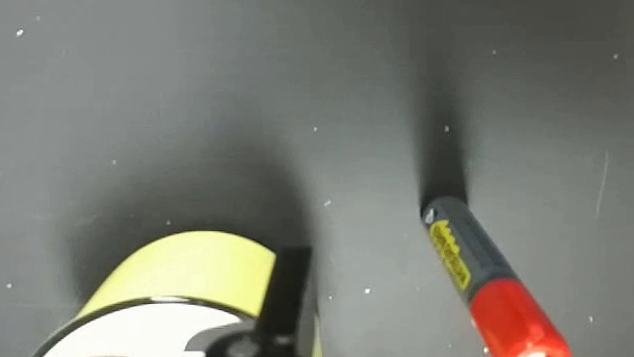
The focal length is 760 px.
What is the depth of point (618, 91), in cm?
29.4
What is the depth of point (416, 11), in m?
0.28
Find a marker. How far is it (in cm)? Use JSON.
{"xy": [522, 337], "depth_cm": 17.8}
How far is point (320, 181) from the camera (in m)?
0.29
